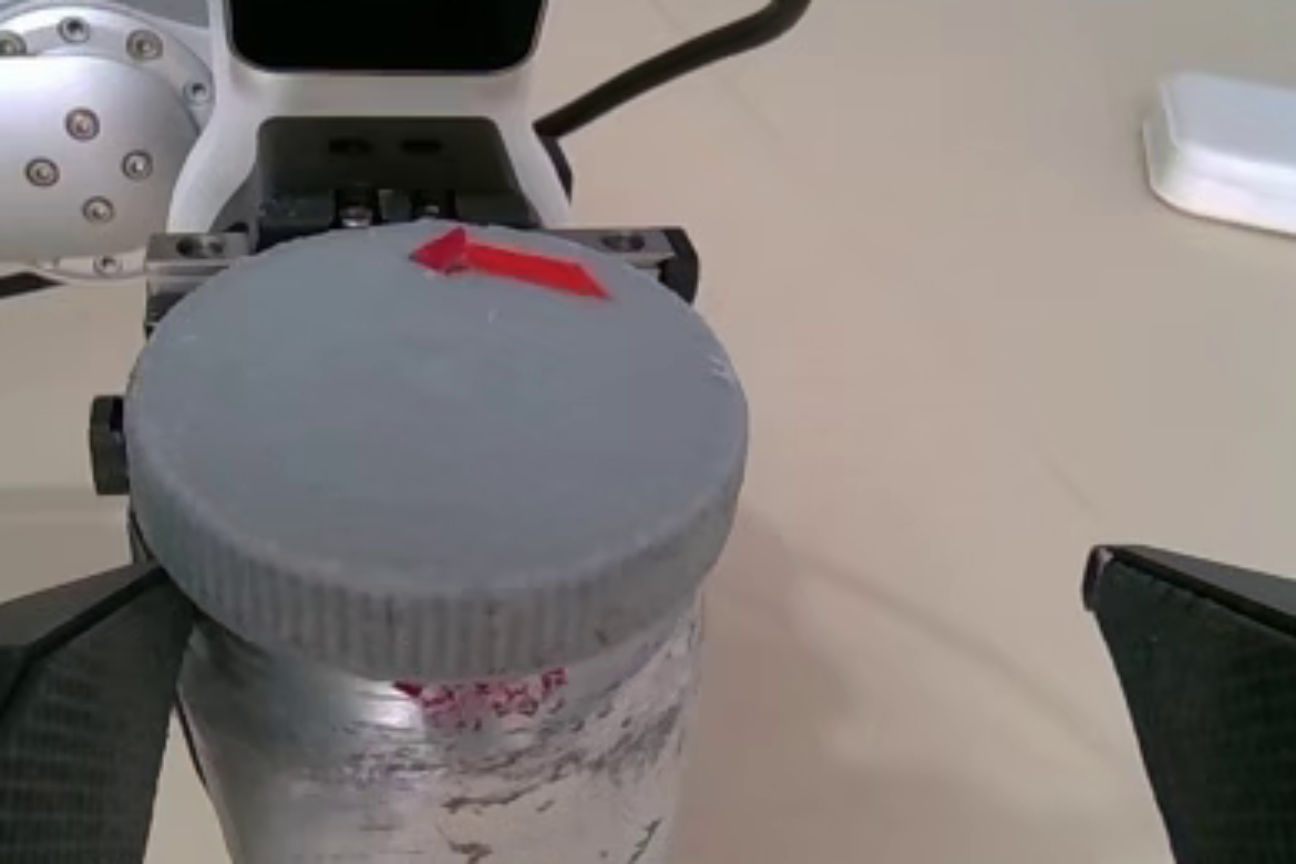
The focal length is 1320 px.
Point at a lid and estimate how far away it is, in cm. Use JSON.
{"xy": [430, 446], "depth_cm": 9.0}
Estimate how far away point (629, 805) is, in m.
0.104
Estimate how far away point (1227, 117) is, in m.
0.541
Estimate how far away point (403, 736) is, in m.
0.090
